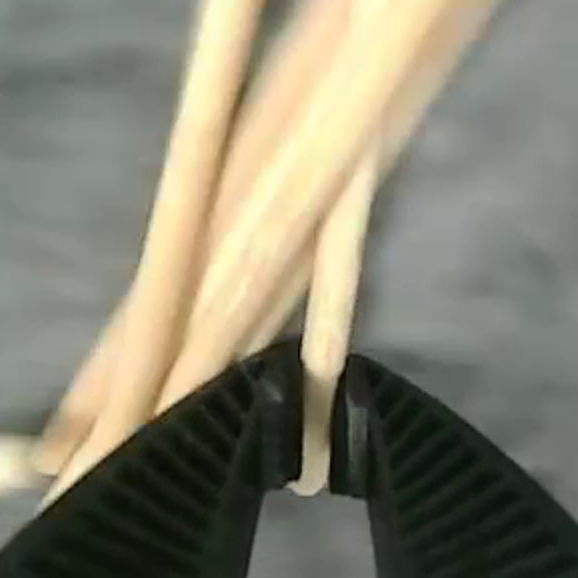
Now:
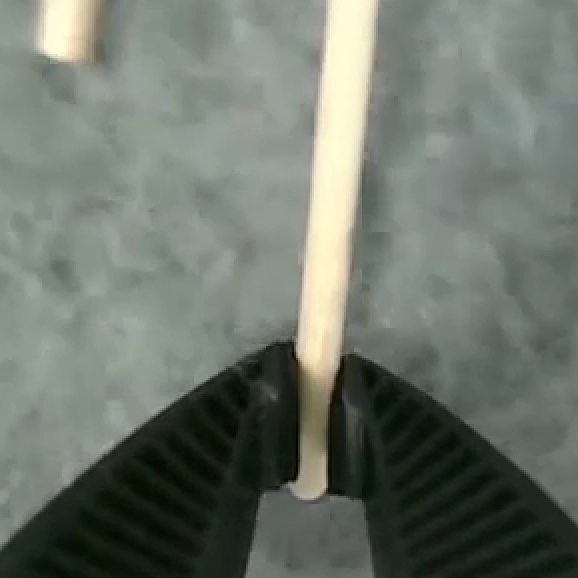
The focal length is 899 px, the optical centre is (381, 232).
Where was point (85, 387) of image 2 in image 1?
[541, 375]
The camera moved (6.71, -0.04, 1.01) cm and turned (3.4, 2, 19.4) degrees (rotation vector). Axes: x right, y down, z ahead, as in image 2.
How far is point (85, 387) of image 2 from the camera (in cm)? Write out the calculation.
Match in image 1: (541, 375)
Lens distortion: small
With the camera's turn undone = (541, 375) rotated by (-3.4, -2, -19.4) degrees = (558, 372)
Shift in x = 558 - 85 = 473 px
Pixels from centre = 558 - 381 = 177 px
Depth = (focal length · move right - pixels from centre · move ahead) / shift = (899 · 6.71 - 177 · 1.01) / 473 = (6032.29 - 178.77) / 473 = 5853.52 / 473 = 12.4 cm
